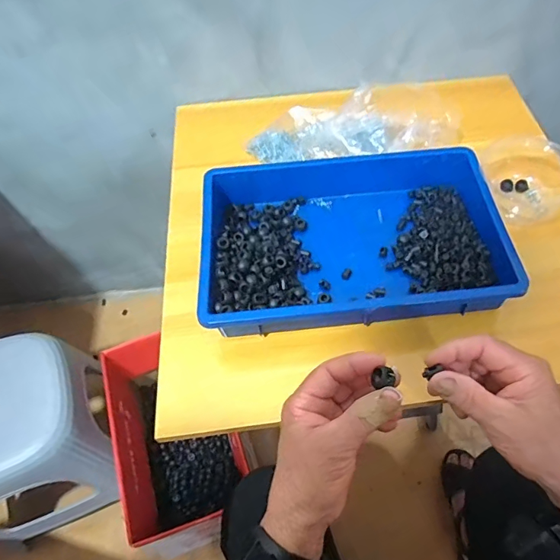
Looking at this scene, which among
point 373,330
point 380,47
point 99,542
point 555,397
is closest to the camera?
point 555,397

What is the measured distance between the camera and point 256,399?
21.73 inches

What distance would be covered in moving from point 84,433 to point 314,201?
543 mm

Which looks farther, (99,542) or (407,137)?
(99,542)

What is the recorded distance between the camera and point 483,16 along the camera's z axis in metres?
0.74

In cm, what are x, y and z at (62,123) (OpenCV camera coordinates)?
(-36.3, -25.7, 83.0)

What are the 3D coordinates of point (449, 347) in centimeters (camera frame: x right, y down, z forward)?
(12.2, 4.8, 29.6)

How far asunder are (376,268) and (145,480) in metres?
0.59

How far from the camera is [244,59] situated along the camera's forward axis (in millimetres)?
785

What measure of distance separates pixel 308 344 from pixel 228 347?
0.11 metres

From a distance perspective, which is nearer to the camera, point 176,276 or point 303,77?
point 176,276

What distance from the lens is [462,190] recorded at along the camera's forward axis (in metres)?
0.60

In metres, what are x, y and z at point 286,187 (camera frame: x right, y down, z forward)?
(0.013, -0.129, 0.649)

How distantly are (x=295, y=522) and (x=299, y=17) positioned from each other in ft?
2.37

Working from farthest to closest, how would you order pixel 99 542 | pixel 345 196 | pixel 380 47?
pixel 99 542 > pixel 380 47 > pixel 345 196

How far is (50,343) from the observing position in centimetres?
80.1

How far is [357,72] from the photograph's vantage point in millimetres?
788

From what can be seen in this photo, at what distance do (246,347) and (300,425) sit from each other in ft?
0.92

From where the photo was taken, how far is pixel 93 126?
84.7 centimetres

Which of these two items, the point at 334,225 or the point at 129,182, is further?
the point at 129,182

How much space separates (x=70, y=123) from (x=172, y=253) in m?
0.37

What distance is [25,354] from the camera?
0.78 m

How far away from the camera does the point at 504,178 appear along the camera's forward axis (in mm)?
630
